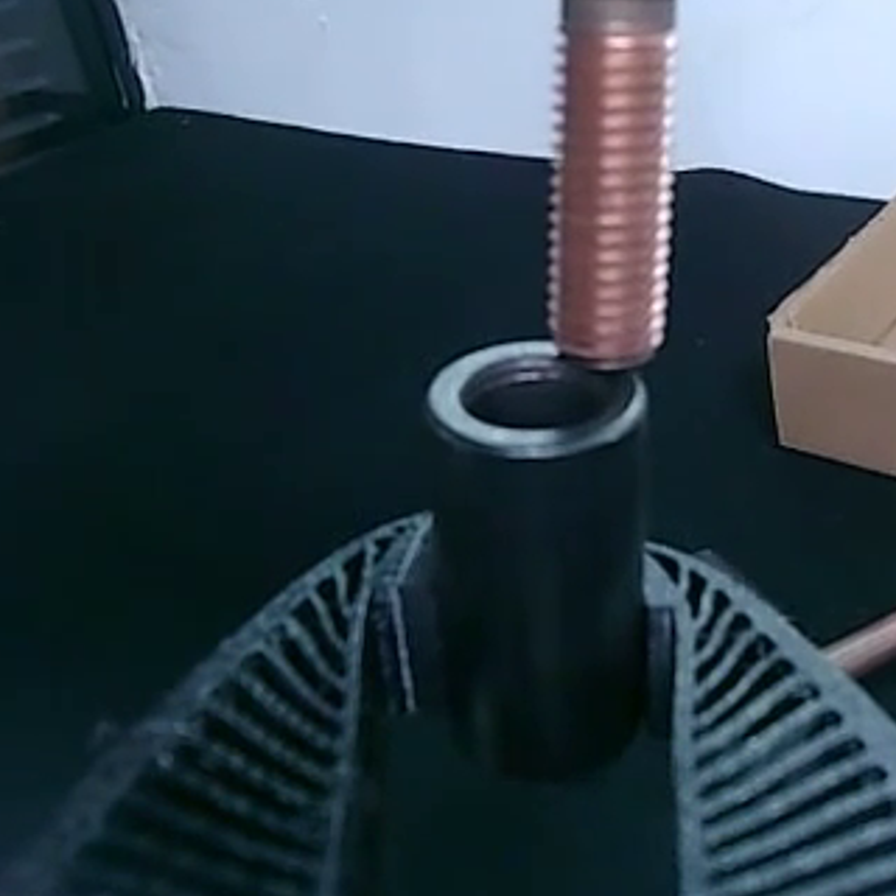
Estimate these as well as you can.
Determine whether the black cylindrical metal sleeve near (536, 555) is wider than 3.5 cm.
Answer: no
